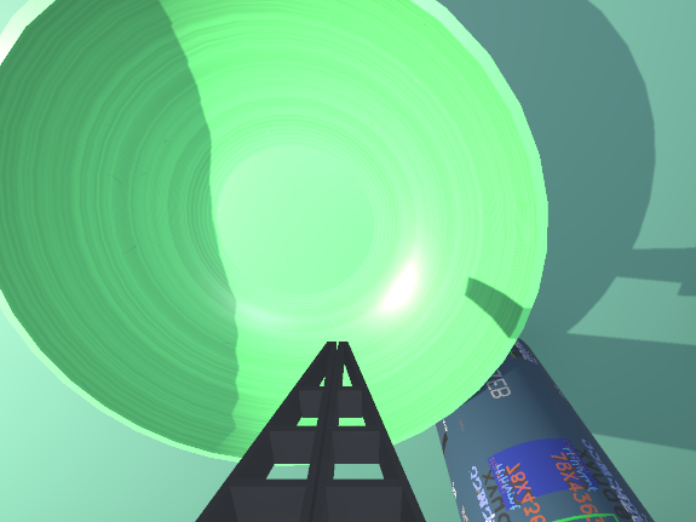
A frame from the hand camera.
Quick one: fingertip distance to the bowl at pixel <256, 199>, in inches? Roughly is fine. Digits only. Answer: 3
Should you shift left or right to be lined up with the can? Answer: right
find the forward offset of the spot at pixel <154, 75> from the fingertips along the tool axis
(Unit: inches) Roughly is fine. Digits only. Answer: 2
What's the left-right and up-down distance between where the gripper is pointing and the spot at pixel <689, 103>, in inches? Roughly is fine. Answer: right 6, then up 3
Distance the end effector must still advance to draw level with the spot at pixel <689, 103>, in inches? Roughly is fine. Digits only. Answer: 3
